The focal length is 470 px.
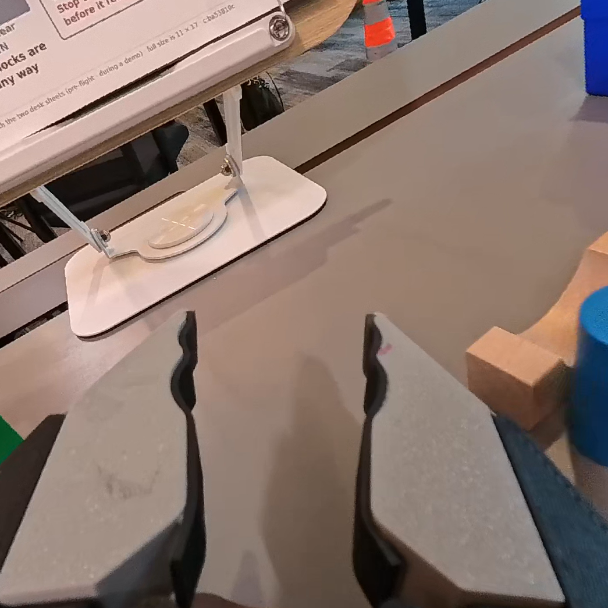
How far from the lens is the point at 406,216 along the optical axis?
33.0 centimetres

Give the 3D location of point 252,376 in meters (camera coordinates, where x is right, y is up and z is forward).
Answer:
(-0.029, -0.043, 0.256)

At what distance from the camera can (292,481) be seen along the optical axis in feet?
0.646

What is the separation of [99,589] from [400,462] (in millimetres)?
51

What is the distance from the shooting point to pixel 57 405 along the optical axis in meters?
0.290

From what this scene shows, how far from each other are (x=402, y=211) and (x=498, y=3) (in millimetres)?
439

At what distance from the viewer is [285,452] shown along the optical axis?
0.690ft

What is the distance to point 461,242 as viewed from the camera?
0.290 meters

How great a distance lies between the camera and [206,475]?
213 mm

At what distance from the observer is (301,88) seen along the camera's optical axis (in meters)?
3.471

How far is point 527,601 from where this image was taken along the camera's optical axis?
0.193 ft

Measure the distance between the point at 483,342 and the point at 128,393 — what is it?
141mm

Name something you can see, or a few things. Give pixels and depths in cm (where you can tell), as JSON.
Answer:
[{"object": "grey table", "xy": [479, 173], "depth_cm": 34.2}, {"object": "wooden arch block", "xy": [570, 312]}]

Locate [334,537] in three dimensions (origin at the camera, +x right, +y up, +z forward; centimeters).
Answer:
(1.1, -9.2, 17.2)
